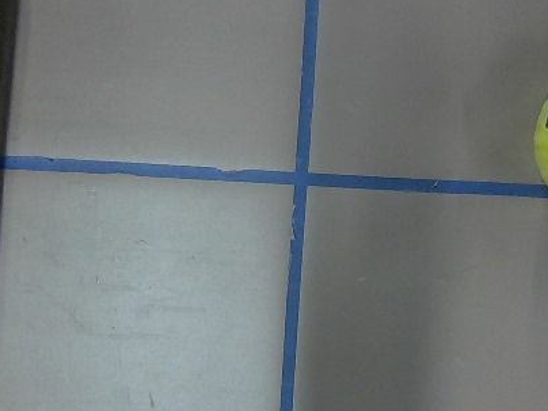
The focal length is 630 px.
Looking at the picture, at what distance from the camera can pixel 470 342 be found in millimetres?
479

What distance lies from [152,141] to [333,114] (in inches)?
5.36

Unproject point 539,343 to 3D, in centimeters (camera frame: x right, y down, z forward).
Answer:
(20.3, 10.6, 47.9)

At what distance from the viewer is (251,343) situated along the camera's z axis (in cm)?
48.0

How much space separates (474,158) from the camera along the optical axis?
1.548 feet

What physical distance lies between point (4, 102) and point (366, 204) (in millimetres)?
281

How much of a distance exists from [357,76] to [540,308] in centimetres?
22.4

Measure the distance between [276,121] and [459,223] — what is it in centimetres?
15.7

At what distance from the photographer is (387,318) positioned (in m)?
0.48

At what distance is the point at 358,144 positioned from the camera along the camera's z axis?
1.547ft

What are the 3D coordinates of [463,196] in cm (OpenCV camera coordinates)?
(14.2, -0.7, 47.3)

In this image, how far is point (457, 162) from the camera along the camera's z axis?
0.47m

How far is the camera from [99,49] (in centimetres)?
47.0

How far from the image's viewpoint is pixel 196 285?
18.83 inches

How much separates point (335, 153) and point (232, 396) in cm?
20.3

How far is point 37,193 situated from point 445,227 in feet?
1.01

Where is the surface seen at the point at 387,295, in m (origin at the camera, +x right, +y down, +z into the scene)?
(0.086, 0.068, 0.478)

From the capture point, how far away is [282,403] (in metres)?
0.48
